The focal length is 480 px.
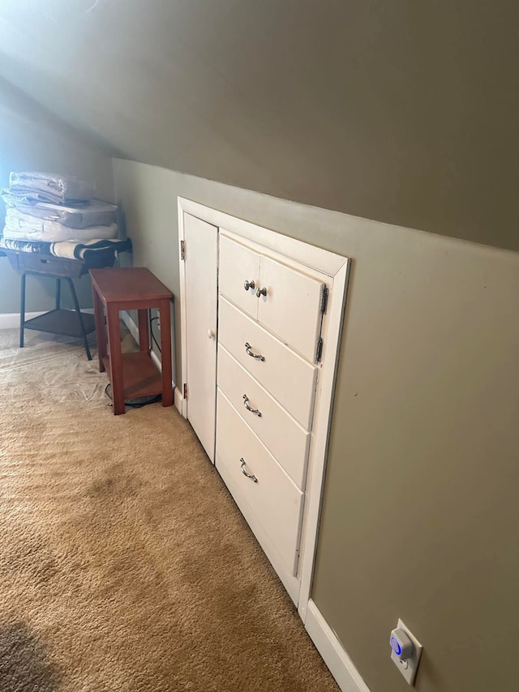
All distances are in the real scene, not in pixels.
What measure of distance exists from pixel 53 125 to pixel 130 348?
1611mm

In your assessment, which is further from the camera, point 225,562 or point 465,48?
point 225,562

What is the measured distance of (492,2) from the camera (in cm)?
42

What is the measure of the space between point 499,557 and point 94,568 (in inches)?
52.2

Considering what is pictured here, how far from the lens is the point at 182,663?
4.40ft

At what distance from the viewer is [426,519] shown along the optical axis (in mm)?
938

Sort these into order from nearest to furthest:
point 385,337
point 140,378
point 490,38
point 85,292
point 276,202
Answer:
point 490,38 → point 385,337 → point 276,202 → point 140,378 → point 85,292

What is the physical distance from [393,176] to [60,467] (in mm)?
1877

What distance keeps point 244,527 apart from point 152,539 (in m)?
0.34

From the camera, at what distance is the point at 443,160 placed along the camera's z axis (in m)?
0.65

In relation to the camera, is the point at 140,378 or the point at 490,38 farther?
the point at 140,378

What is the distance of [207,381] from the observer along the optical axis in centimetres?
210

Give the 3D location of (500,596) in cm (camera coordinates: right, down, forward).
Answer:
(40, 41, 79)

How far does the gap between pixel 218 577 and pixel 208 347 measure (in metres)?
0.88

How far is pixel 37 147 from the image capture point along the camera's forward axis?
3.32 meters

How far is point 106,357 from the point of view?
2.98m

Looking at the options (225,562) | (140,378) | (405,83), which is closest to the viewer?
(405,83)

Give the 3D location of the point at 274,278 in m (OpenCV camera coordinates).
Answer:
(0.04, -0.20, 1.39)

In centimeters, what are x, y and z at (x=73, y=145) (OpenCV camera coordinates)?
(-131, -142, 339)

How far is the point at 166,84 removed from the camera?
1.17 m

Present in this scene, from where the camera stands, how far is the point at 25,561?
1627 mm

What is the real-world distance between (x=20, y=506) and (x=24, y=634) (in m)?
0.57

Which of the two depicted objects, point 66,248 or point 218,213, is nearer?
point 218,213
